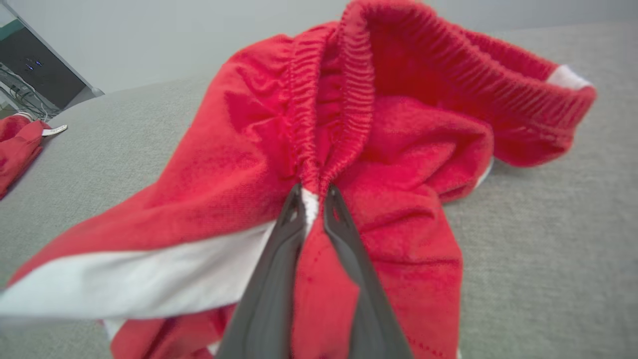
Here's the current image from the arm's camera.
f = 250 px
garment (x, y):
(x=398, y=150)
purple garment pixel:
no purple garment in view
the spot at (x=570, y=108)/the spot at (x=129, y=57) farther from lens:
spot at (x=129, y=57)
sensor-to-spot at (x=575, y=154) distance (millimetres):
120
